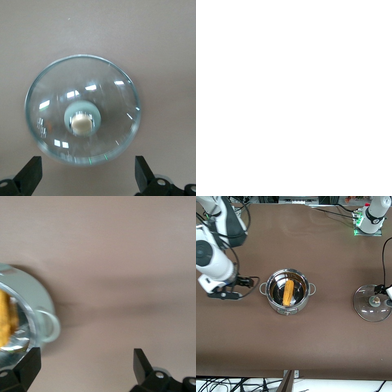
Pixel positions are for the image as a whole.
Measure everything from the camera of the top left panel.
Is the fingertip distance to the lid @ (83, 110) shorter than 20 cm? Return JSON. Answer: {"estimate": true}
